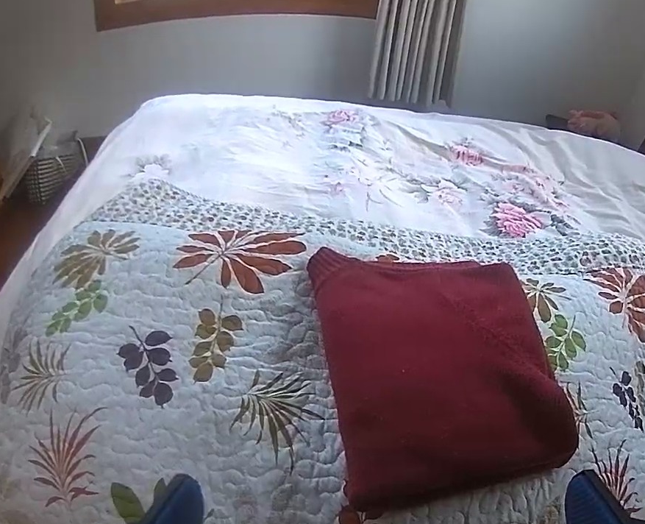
Q: Along the optical axis, what's the offset from the quilt at (x=148, y=433) to the spot at pixel (x=543, y=12)? Measure in cm.
A: 123.9
Q: Along the optical axis, what's the offset from the spot at pixel (x=4, y=425) to the spot at pixel (x=4, y=224)? Measure in cm.
A: 156.5
Q: I want to know how far the folded red garment at (x=435, y=375) is from the spot at pixel (x=510, y=397). Measure in cm.
A: 7.6
Q: From the camera, how far is the folded red garment at (x=435, y=375)? Measure in cm.
A: 41.0
Q: Looking at this photo, what's the depth of the spot at pixel (x=84, y=415)? Measure in cm.
A: 41.6
Q: Estimate how far from the lens the spot at pixel (x=232, y=461) is. Measure in cm.
A: 42.6
